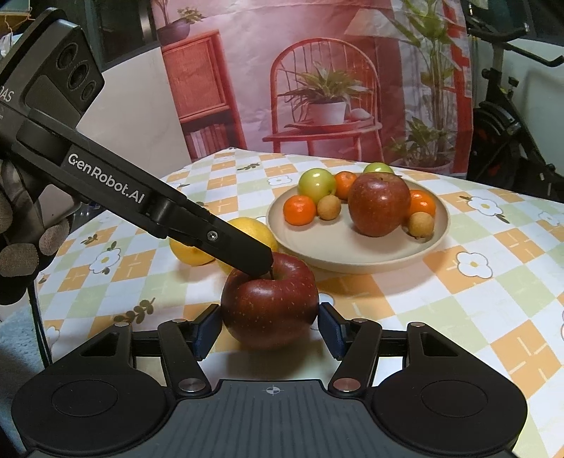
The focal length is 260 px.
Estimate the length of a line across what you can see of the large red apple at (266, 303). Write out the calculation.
Real size ≈ 5.3 cm
Edges: (223, 322), (315, 283)
Size in pixels = sqrt((315 - 223)^2 + (322 - 283)^2) = 100 px
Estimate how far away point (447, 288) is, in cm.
18.2
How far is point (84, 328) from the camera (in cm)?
21.7
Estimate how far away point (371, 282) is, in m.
0.209
